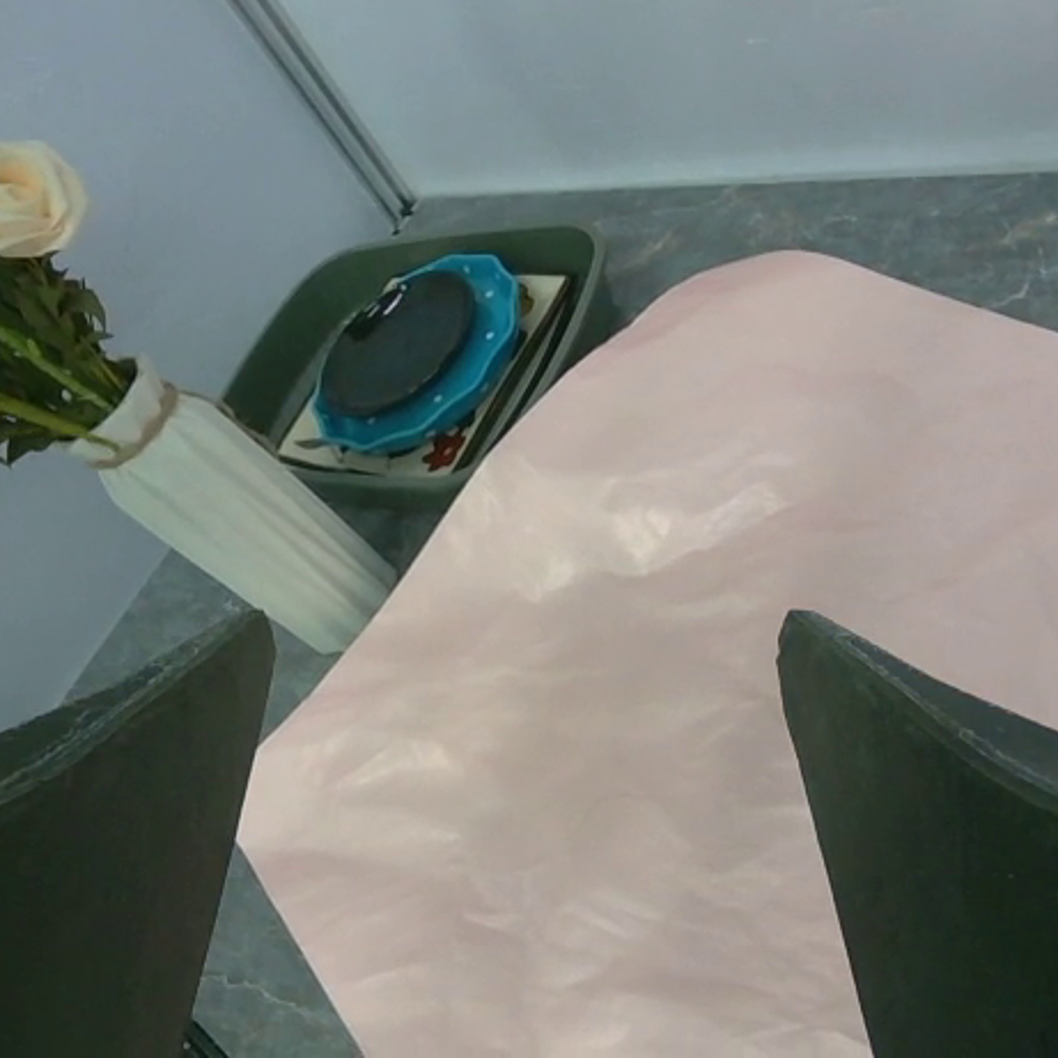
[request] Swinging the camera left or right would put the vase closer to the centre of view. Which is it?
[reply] left
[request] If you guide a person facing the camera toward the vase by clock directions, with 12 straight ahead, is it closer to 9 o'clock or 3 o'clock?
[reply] 3 o'clock
